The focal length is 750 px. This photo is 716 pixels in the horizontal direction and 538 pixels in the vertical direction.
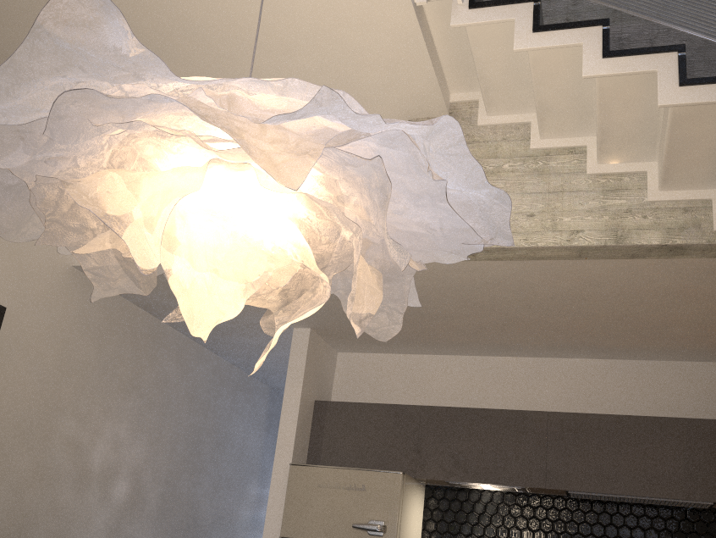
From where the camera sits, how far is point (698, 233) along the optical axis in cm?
362

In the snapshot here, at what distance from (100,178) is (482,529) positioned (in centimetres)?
461

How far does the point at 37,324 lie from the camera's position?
4643 millimetres

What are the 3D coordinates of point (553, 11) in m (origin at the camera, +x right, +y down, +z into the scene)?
(1.13, -1.48, 4.37)

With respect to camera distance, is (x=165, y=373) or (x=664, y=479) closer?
(x=664, y=479)

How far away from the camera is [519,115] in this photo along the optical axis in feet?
13.6

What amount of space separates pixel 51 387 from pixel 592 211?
343 centimetres

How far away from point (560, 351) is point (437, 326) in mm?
972

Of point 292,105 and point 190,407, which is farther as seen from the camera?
point 190,407

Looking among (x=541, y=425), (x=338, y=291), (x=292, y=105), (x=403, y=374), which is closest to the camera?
(x=292, y=105)

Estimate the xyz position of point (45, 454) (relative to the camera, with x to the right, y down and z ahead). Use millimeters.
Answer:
(-1959, 1162, 4678)

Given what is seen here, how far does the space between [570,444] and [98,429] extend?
3243mm

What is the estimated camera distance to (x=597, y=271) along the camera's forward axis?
4.06m

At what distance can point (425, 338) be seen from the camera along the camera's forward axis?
18.3 ft

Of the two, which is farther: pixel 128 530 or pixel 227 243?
pixel 128 530

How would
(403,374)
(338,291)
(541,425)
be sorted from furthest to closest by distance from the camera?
1. (403,374)
2. (541,425)
3. (338,291)

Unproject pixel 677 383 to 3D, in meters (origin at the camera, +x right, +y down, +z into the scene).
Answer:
(2.29, 0.82, 5.33)

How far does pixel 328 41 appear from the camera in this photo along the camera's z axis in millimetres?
3821

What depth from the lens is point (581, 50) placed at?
336cm

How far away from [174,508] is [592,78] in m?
4.60

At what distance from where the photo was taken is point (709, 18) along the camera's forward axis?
305 cm

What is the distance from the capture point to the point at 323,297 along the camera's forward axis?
160 cm

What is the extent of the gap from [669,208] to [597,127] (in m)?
0.56
